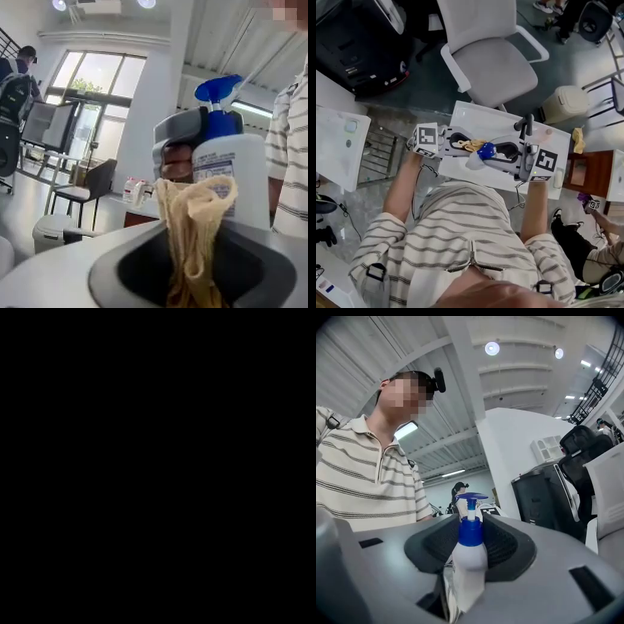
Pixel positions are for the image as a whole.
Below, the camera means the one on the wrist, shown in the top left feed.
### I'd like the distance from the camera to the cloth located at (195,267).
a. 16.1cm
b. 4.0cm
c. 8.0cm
c.

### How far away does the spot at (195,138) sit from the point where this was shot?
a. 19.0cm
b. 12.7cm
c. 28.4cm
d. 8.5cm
b.

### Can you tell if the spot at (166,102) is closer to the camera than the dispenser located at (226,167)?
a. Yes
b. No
b.

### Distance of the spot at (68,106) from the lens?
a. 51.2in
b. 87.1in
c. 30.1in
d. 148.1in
a.

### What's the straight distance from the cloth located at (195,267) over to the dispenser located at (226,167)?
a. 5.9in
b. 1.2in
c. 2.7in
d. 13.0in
c.

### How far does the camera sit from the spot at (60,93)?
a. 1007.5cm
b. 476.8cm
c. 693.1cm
b.

